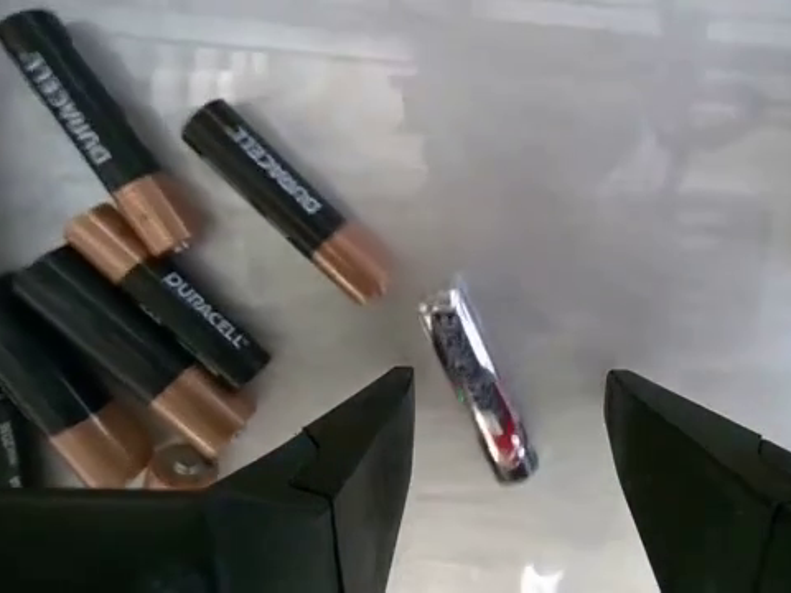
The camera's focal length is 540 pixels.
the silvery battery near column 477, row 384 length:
4.4 cm
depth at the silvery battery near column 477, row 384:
10.8 cm
